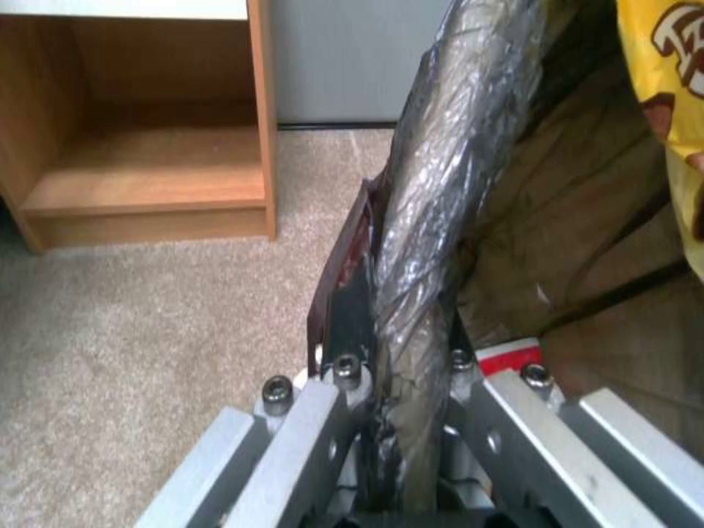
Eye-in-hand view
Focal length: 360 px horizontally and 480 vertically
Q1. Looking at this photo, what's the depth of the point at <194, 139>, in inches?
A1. 28in

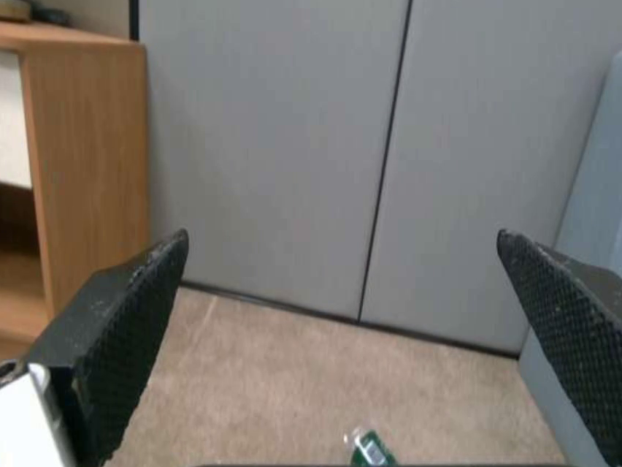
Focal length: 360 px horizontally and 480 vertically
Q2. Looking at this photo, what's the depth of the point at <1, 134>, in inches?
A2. 20in

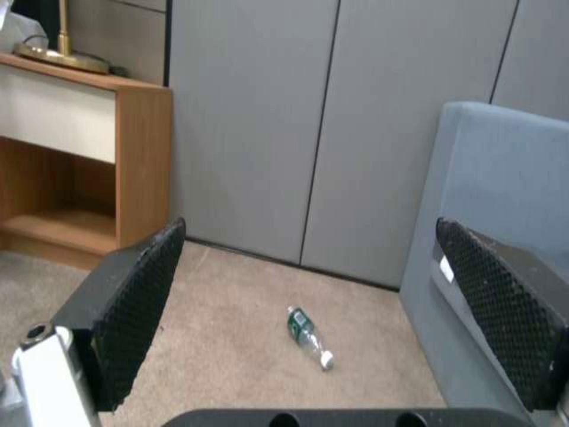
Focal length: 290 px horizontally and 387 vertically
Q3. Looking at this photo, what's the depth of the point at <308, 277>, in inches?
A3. 45in

